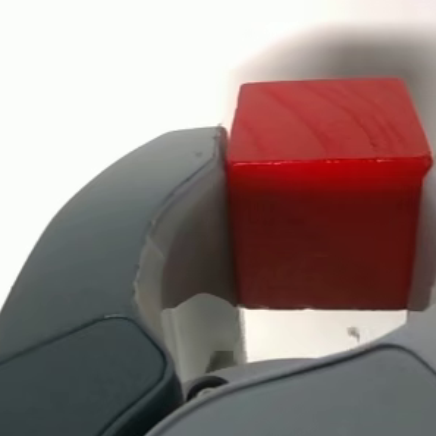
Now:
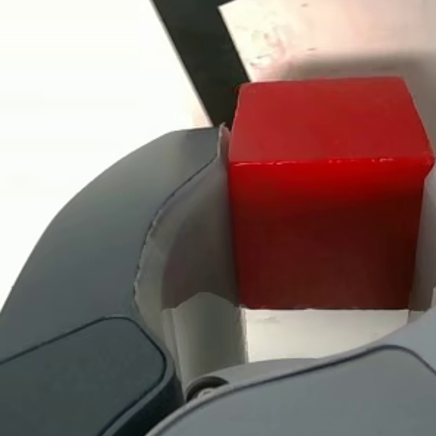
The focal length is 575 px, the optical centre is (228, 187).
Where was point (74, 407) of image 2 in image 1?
on the gripper
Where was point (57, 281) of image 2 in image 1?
on the gripper
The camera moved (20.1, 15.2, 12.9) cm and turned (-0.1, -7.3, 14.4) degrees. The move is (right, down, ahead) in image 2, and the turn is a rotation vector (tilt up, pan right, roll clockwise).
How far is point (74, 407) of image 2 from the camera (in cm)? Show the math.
Same point in image 1: it moves with the camera, so can't triangulate
Depth by eye ≈ 6.4 cm
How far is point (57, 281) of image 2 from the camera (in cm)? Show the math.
Same point in image 1: it moves with the camera, so can't triangulate
Depth by eye ≈ 8.1 cm
